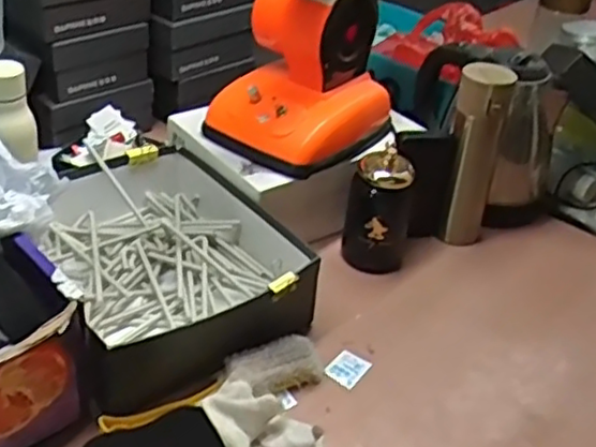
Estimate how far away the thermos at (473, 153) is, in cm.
94.6
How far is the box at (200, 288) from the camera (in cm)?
87.1
